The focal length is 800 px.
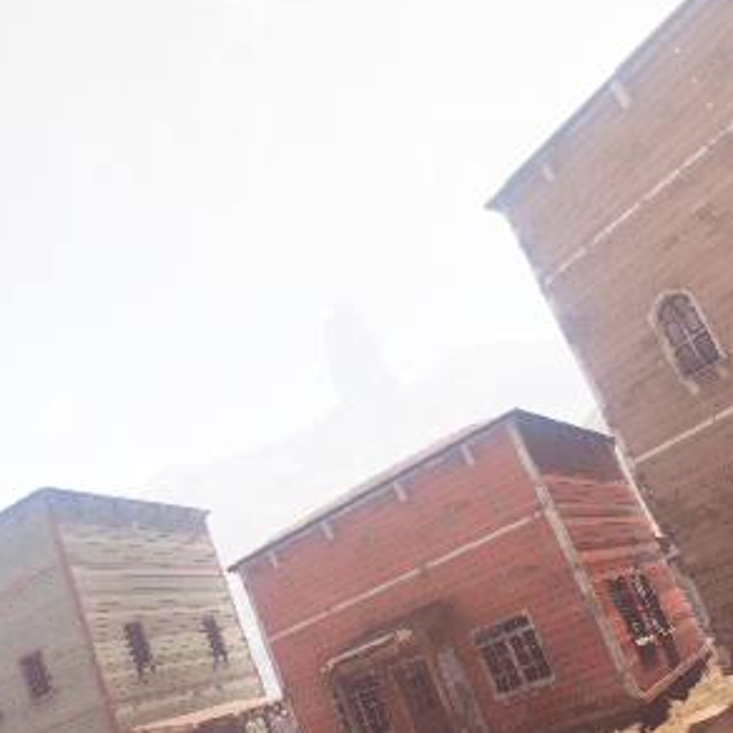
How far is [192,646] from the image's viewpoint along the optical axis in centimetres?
2358

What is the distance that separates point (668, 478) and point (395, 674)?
7.21 meters

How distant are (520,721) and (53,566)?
12762mm

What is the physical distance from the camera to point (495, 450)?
17.2 meters

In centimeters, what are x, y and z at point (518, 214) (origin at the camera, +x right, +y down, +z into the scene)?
(296, -281, 1750)

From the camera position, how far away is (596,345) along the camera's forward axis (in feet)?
52.9

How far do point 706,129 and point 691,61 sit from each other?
115cm

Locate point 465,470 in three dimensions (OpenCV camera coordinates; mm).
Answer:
(2074, 2387, 17410)

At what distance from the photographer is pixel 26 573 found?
68.3 ft

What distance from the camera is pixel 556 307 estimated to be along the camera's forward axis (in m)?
16.8

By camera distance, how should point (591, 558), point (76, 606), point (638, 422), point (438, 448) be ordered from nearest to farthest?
point (638, 422) < point (591, 558) < point (438, 448) < point (76, 606)

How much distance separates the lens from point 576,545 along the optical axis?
16.4 m

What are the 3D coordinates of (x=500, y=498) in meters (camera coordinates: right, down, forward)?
(2.76, 2.90, 16.92)

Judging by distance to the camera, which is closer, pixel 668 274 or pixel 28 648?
pixel 668 274

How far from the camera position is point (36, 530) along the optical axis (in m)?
21.0

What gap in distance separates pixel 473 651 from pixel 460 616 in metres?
0.79

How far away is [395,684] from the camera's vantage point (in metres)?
17.2

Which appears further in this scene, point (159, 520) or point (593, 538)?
point (159, 520)

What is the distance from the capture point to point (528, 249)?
56.7 feet

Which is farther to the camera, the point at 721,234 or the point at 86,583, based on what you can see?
the point at 86,583

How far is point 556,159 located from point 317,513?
9.44m

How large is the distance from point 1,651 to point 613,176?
1891 cm

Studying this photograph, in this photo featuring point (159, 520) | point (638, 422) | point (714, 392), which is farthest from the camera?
point (159, 520)
